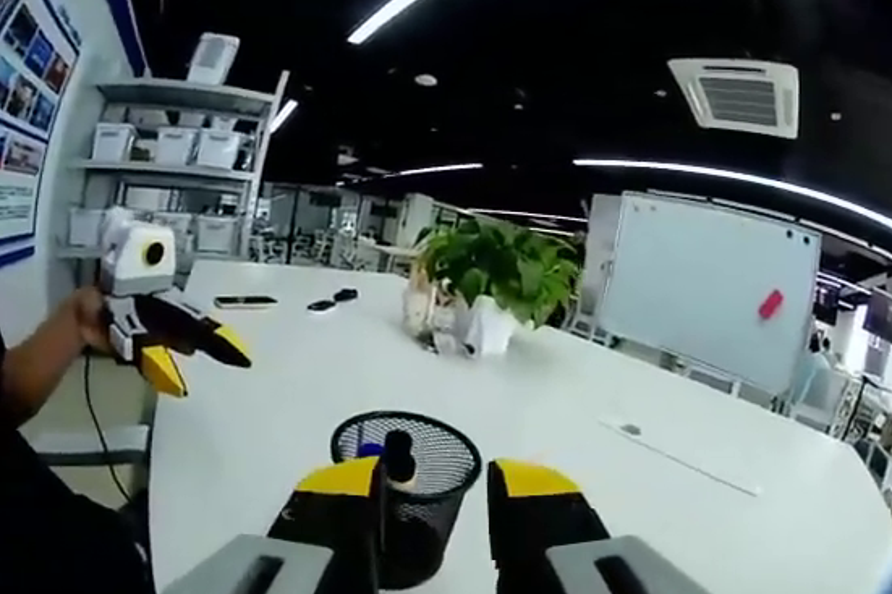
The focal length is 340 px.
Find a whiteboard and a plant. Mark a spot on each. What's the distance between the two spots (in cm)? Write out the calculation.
Whiteboard: pixel (695, 269), depth ≈ 97.9 cm
Plant: pixel (512, 264), depth ≈ 66.3 cm
Offset in the image plane ≈ 84.7 cm
Depth offset = 97.9 - 66.3 = 31.6 cm
Straight-line distance = sqrt(offset in the image plane^2 + depth offset^2) = sqrt(84.7^2 + 31.6^2) = 90.4 cm
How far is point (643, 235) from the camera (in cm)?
115.7
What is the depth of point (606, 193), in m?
4.598
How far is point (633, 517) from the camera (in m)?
0.253
